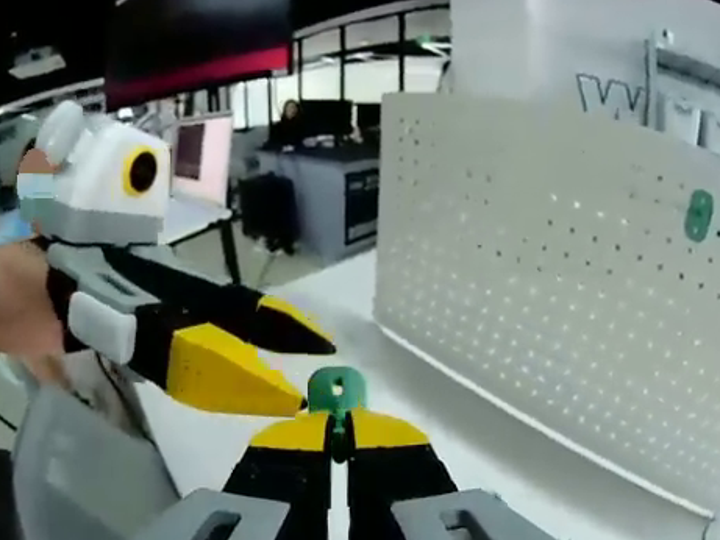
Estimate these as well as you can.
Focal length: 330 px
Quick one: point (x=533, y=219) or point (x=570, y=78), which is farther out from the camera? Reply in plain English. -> In this photo, of point (x=570, y=78) and point (x=533, y=219), the more distant one is point (x=570, y=78).
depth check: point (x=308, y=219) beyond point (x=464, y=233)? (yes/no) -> Yes.
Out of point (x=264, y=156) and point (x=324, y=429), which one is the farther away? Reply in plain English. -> Comparing point (x=264, y=156) with point (x=324, y=429), the object at greater depth is point (x=264, y=156).
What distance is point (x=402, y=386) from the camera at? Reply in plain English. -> From the viewpoint of this photo, point (x=402, y=386) is 44.4 cm away.
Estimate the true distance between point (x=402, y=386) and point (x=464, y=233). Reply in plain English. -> distance from point (x=402, y=386) to point (x=464, y=233) is roughly 22.5 cm
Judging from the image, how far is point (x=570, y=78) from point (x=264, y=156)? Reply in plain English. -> Measured point to point, point (x=570, y=78) and point (x=264, y=156) are 269.4 cm apart.
